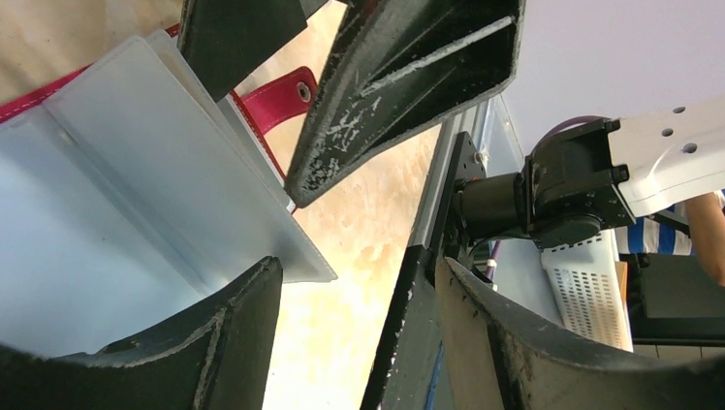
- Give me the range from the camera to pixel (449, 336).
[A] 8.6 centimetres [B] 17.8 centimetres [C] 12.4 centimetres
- [C]
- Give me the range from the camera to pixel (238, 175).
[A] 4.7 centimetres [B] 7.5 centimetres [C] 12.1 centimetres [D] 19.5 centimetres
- [C]
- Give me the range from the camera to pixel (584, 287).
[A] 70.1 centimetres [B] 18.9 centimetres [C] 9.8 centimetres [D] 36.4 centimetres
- [A]
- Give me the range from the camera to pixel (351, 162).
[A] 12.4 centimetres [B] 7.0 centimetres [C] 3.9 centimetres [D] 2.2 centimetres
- [A]
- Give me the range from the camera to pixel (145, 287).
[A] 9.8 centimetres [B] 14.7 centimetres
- [B]
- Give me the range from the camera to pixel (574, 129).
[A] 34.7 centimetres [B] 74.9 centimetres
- [A]
